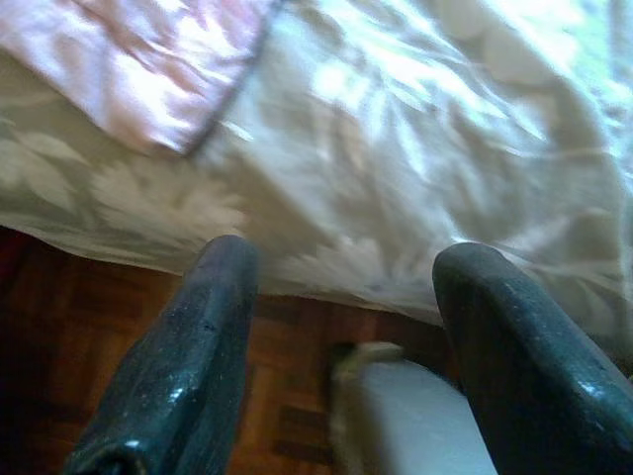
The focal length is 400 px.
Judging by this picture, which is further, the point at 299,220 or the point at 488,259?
the point at 299,220

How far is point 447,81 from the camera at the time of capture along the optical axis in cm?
25.2

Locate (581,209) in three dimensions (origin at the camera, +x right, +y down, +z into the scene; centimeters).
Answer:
(16.9, -1.7, 25.1)

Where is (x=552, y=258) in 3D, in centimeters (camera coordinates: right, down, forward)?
(15.5, 1.5, 26.0)

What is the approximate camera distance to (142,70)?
23.5 cm

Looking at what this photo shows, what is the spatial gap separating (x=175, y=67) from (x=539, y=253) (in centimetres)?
25.7

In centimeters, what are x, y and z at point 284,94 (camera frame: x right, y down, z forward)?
(-2.1, -9.0, 25.2)

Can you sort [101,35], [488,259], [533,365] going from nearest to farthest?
[533,365] → [488,259] → [101,35]

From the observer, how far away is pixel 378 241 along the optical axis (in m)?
0.267

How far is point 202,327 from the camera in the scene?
0.206 ft

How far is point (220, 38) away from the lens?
0.794 ft

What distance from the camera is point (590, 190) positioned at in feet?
0.822

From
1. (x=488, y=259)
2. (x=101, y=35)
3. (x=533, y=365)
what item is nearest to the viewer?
(x=533, y=365)

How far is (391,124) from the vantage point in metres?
0.249

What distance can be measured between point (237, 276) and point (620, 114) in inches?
11.45

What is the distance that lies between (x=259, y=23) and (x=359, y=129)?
0.091m

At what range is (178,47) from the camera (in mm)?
238

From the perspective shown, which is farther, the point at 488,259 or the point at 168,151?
the point at 168,151

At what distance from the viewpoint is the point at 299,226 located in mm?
269

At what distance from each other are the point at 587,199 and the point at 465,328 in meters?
0.220

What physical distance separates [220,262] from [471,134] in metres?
0.216

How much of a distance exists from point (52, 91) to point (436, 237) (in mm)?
262
